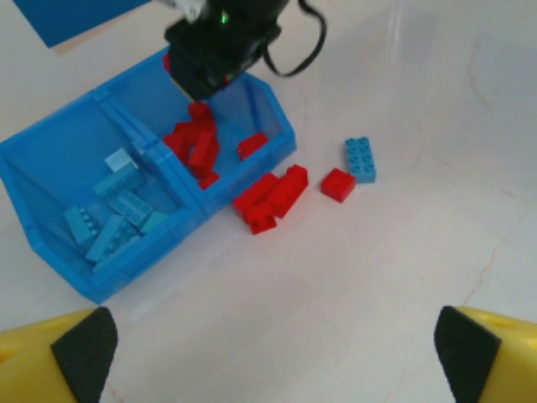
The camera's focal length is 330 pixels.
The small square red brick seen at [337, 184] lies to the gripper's right.
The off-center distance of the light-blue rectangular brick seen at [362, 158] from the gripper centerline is 115 millimetres right.
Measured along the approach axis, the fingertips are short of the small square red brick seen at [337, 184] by 304 millimetres.
